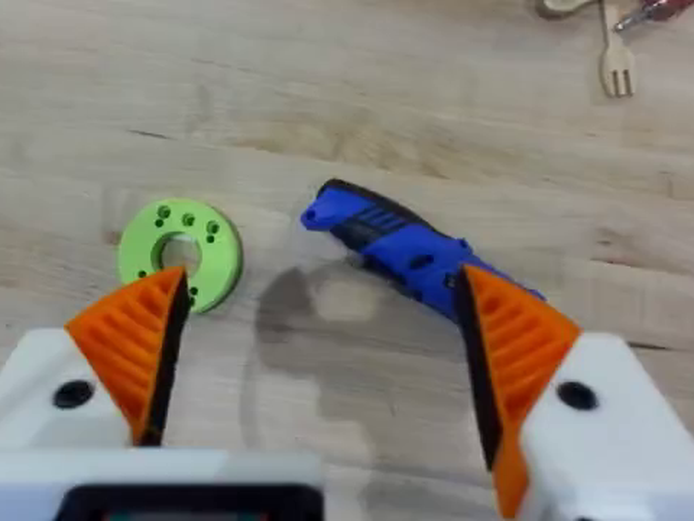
(1) What distance separates the spot at [483, 165] from the camera? I need it in inches.
Solution: approx. 16.4 inches
(2) What distance separates the spot at [207, 405] from the camera? I need it in inches.
Solution: approx. 15.6 inches
(3) What distance separates the spot at [350, 486] from the camera? I need it in inches.
Solution: approx. 15.6 inches
(4) What distance separates the spot at [29, 151] from the camera? I need it in inches.
Solution: approx. 15.8 inches
(5) What distance separates the spot at [379, 116] from the camera? I need it in inches.
Solution: approx. 16.3 inches
